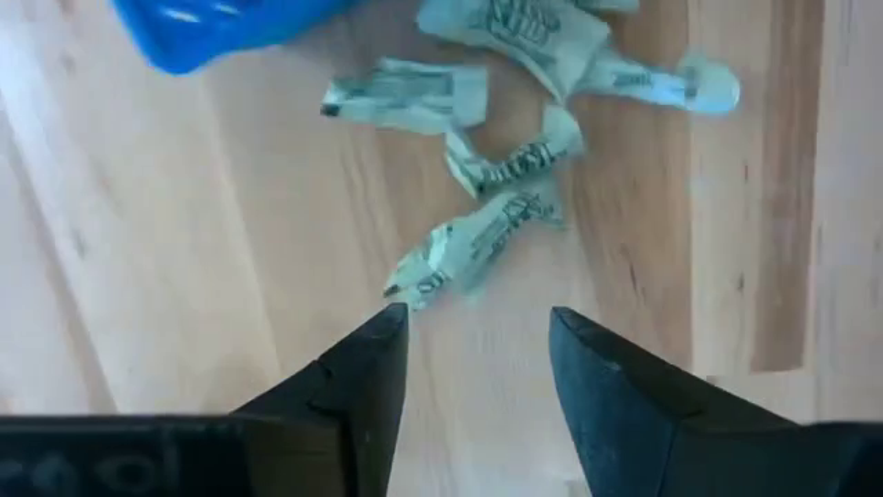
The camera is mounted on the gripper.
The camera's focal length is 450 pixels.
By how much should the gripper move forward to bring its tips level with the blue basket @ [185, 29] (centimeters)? about 3.8 centimeters
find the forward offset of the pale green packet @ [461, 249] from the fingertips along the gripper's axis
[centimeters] about 6.1 centimeters
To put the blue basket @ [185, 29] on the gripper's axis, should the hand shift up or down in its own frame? up
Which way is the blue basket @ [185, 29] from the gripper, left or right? left
